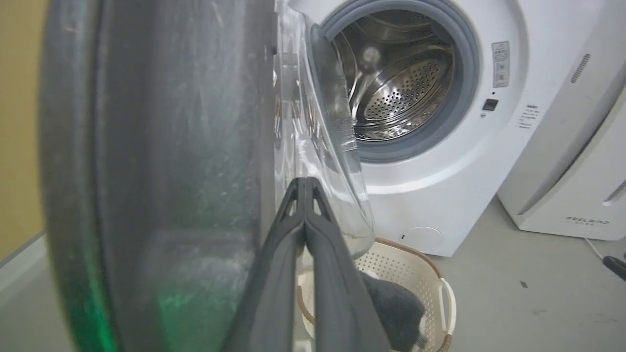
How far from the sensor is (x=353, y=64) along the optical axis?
777 millimetres

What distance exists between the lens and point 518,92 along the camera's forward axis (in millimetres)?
420

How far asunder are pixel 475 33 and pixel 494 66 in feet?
0.241

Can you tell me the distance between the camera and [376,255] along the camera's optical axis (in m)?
0.608

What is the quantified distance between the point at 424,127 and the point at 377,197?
7.91 inches

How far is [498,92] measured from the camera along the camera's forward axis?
43.5cm

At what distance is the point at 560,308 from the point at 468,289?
25.3 centimetres

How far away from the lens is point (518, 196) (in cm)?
82.9

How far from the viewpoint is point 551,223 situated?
76.5 centimetres

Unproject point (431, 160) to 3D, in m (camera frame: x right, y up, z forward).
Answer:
(0.277, 0.022, 0.541)

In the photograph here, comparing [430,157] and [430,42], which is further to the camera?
[430,42]

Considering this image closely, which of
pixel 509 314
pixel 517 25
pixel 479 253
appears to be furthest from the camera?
pixel 479 253

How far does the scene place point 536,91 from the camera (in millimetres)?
405

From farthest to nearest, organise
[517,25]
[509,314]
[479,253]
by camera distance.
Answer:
[479,253]
[509,314]
[517,25]

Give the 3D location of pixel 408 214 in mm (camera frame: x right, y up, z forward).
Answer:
(258, -118, 623)

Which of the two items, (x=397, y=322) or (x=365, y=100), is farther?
(x=365, y=100)

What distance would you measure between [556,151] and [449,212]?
17.27 inches

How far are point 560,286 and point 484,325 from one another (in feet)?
1.030

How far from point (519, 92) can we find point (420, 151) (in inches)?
8.05

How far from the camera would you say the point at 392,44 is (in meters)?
0.707

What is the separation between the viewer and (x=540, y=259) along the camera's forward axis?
28.64 inches

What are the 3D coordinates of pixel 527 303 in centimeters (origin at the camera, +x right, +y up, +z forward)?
(59.6, -36.7, 61.5)

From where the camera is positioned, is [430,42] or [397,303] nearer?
[397,303]
